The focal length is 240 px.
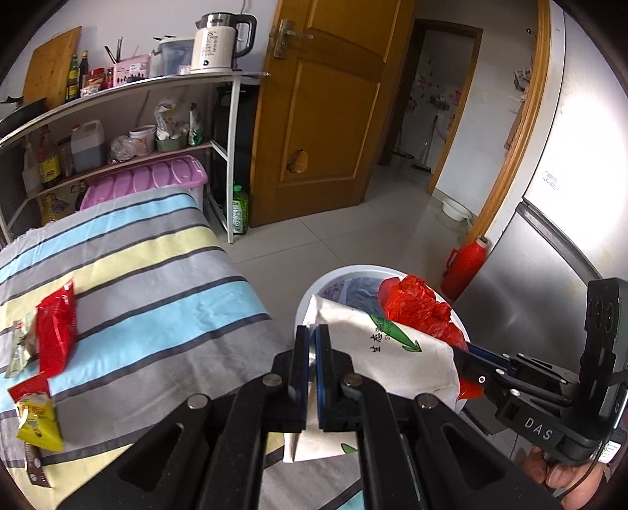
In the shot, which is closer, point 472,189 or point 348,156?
point 348,156

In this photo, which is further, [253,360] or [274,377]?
[253,360]

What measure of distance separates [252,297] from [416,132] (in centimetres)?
344.7

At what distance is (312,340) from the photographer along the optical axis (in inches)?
4.55

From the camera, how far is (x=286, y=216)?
4.106ft

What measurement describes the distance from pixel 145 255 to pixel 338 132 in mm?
1135

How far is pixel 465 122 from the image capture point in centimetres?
158.4

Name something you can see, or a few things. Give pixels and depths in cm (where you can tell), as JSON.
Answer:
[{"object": "yellow wrapper", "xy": [39, 422]}, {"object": "kettle", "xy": [218, 39]}, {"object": "striped tablecloth", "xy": [156, 283], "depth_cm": 20.1}, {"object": "wooden door", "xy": [325, 110], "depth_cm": 94.1}, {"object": "red snack packet", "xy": [54, 325]}]

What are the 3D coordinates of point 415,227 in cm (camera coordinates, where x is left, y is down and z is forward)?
(-73.6, -29.3, 156.2)

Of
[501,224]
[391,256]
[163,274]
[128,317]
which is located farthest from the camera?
[391,256]

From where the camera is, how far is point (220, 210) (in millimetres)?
1129

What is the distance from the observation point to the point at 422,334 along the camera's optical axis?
118 mm

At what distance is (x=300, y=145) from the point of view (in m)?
1.010

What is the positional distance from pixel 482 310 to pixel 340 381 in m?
0.654

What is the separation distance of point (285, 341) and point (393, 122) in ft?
9.380

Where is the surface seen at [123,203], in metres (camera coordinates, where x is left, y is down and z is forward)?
(0.291, -0.102, 0.281)

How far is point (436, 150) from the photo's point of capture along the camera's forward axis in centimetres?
291.9

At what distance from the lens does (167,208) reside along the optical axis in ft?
0.969
